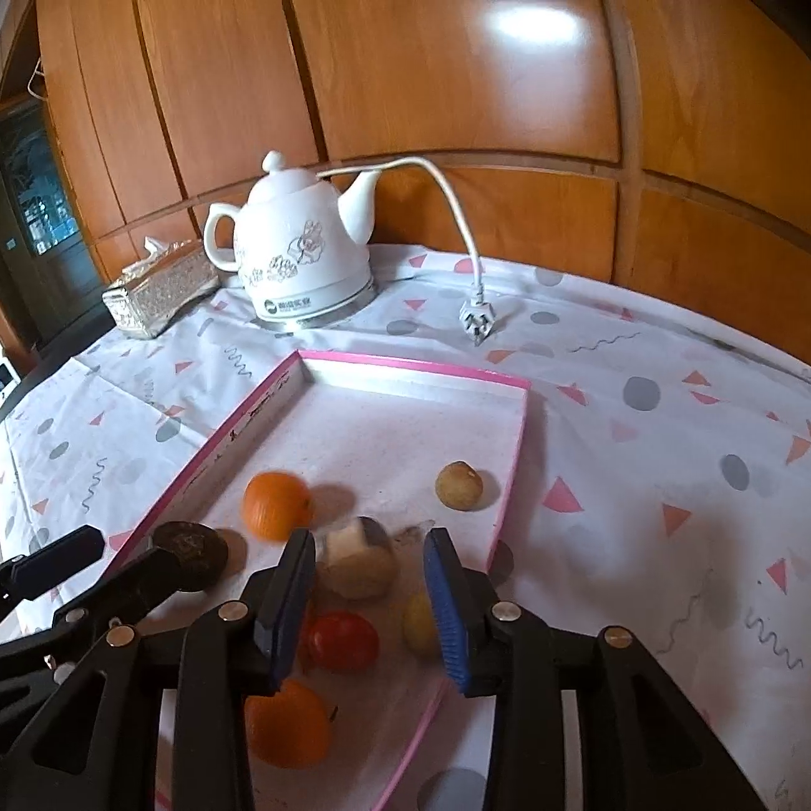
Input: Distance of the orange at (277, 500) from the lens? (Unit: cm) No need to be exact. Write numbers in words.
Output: Twenty centimetres.
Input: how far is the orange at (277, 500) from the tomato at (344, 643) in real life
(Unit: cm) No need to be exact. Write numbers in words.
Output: Eight centimetres.
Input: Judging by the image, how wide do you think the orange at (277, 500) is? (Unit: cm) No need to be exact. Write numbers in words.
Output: Four centimetres.
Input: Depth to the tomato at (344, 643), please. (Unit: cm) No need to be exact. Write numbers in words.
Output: Fourteen centimetres.
